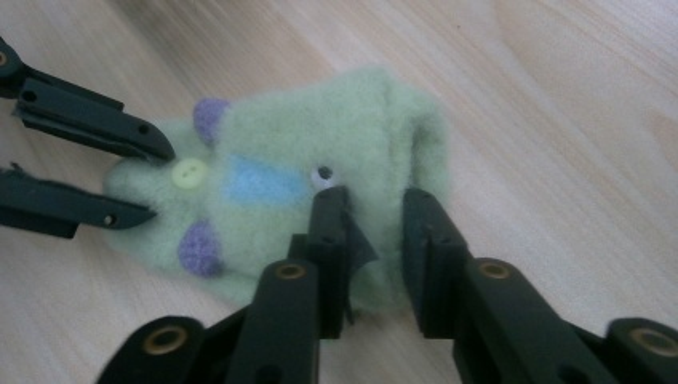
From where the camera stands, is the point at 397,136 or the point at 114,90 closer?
the point at 397,136

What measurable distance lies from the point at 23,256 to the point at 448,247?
16.4 cm

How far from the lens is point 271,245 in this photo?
0.295ft

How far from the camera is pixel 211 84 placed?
0.144 metres

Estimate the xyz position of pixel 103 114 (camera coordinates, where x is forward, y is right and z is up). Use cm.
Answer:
(10.7, -7.3, 2.4)

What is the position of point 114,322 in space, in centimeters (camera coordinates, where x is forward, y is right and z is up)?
(12.5, -8.2, -4.8)

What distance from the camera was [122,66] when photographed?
0.504ft

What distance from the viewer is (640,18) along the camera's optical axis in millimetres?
122

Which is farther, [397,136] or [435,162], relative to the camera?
[435,162]

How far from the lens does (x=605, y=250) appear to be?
0.106 m

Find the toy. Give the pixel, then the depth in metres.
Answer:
[376, 136], 0.084 metres

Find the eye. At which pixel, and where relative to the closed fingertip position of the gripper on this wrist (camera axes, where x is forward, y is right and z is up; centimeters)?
(322,173), offset (-2.2, -1.3, 1.1)

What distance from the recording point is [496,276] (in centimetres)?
6.4

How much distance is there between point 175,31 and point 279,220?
11.6 cm

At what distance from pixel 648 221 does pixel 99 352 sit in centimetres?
18.8

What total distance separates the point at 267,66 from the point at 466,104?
79mm

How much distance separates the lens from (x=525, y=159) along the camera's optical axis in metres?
0.116

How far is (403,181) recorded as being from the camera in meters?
0.087

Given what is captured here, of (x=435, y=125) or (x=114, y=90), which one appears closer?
(x=435, y=125)
